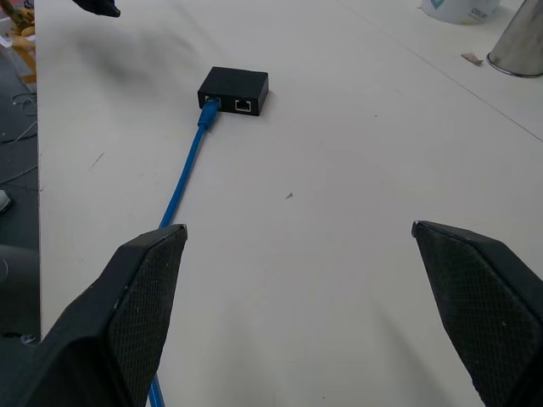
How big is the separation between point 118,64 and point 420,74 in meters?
0.31

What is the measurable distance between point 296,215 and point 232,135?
0.310 ft

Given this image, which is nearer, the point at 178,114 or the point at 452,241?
the point at 452,241

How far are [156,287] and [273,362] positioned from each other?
102 mm

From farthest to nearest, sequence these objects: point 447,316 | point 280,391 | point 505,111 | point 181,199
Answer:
point 505,111, point 181,199, point 280,391, point 447,316

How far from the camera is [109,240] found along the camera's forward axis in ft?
0.67

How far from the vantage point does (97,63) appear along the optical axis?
0.34 meters

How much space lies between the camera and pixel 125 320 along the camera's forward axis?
61 mm

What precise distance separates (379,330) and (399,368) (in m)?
0.02

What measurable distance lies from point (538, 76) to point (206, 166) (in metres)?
0.36

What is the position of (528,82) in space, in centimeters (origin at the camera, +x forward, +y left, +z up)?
(33.9, -26.8, 12.4)

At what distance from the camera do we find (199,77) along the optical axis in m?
0.33

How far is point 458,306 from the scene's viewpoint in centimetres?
7.9

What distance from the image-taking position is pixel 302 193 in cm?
23.3

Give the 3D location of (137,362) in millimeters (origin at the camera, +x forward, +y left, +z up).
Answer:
(66, 26, -32)

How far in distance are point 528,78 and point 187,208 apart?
14.63 inches

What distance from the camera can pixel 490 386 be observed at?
0.07 meters

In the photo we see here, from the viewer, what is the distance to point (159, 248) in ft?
0.26

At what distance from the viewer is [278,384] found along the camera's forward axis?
0.15m

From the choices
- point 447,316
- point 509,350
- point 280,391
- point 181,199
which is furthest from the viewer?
point 181,199

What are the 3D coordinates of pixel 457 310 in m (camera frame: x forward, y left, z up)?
(0.080, -0.046, -0.026)

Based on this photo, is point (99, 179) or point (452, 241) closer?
point (452, 241)

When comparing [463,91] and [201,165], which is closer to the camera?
[201,165]
